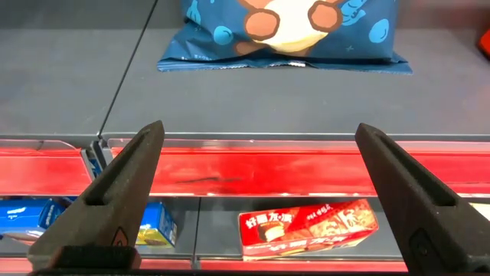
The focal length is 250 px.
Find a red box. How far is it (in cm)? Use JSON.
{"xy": [306, 225], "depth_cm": 42.7}
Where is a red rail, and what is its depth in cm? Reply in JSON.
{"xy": [253, 172], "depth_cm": 17.7}
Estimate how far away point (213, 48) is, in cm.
19.0
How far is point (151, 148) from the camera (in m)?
0.10
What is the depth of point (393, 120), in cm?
17.8
